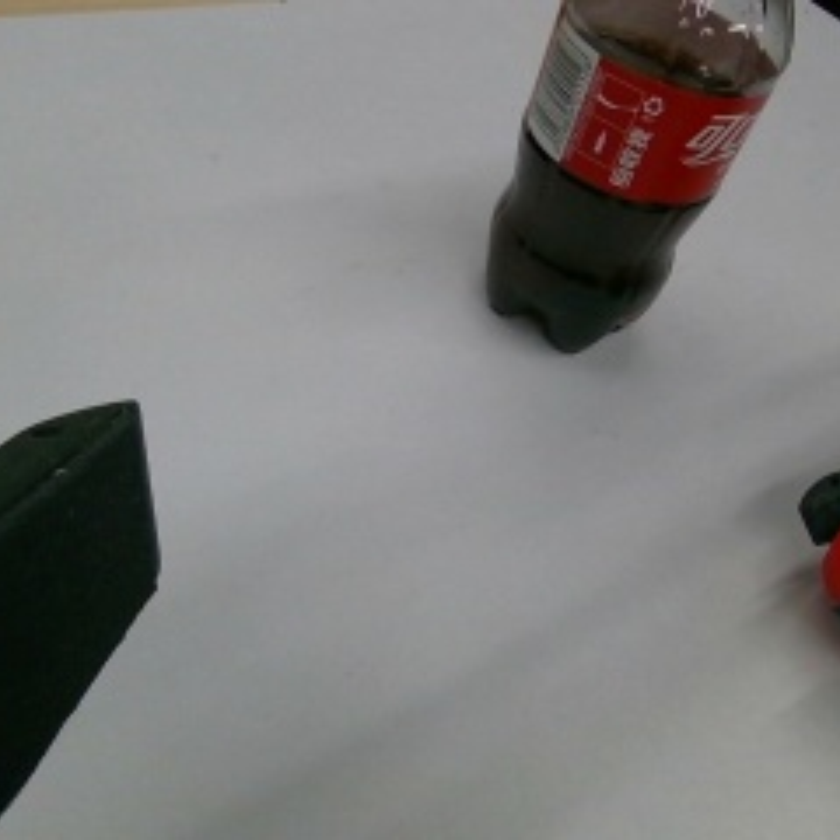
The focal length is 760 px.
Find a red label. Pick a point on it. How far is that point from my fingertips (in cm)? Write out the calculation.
Where the fingertips would meet: pixel (534, 470), depth ≈ 11.4 cm
Red label: pixel (642, 134), depth ≈ 19.6 cm
Forward = object depth - fingertip depth = 19.6 - 11.4 = 8.2 cm
Right of the fingertips ≈ 3.5 cm
Down from the fingertips ≈ -8.2 cm
Distance = √(forward² + right² + down²) = √(8.2² + 3.5² + (-8.2)²) = 12.1 cm
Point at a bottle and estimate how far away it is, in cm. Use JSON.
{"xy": [663, 68], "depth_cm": 18.7}
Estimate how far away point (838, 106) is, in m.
0.45
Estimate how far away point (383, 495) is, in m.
0.21
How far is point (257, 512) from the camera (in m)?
0.20
